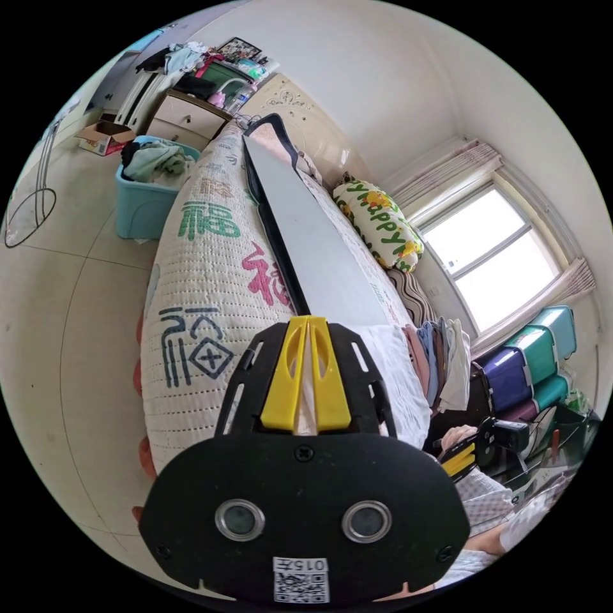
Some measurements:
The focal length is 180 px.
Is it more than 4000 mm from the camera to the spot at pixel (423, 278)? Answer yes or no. no
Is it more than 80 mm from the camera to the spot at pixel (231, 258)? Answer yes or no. yes
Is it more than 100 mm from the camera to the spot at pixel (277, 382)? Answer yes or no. no
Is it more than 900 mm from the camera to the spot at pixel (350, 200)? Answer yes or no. yes
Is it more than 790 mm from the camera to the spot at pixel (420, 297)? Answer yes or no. yes
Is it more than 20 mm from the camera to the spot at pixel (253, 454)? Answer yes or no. yes
